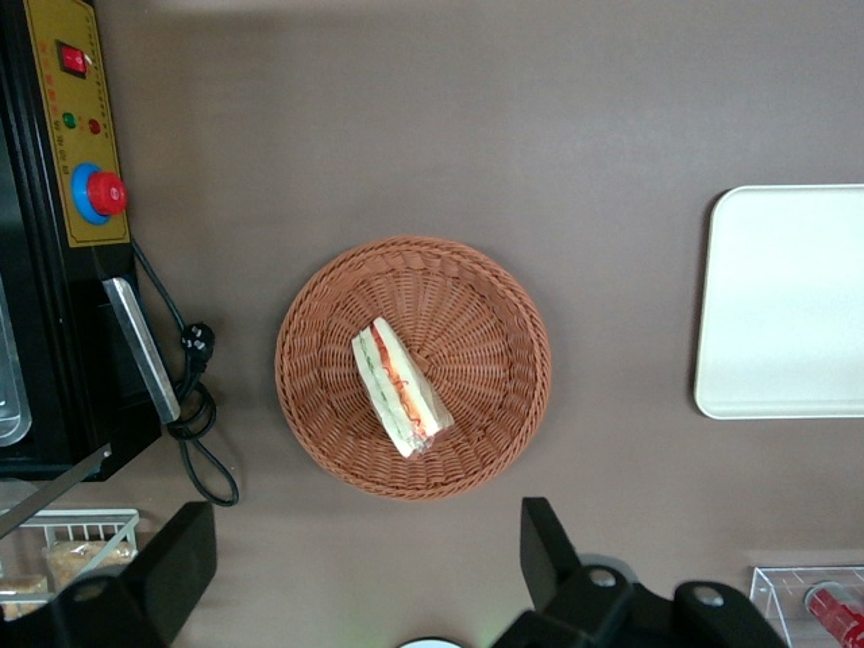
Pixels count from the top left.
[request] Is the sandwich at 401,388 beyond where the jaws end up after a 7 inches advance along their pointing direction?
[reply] yes
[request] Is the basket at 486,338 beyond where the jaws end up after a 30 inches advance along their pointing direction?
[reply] no
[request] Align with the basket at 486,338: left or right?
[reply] right
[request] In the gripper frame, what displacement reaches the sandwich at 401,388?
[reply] left by 0.8 inches, down by 2.5 inches, forward by 13.8 inches
